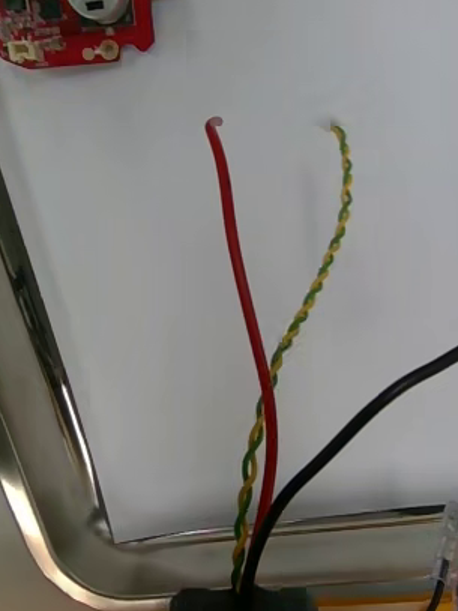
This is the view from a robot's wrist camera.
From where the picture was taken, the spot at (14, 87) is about 207 mm away.
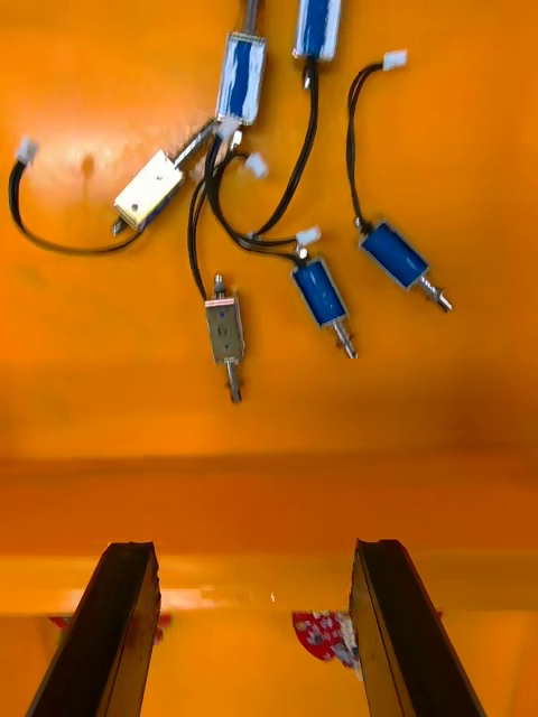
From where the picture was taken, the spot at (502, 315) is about 201 mm away.
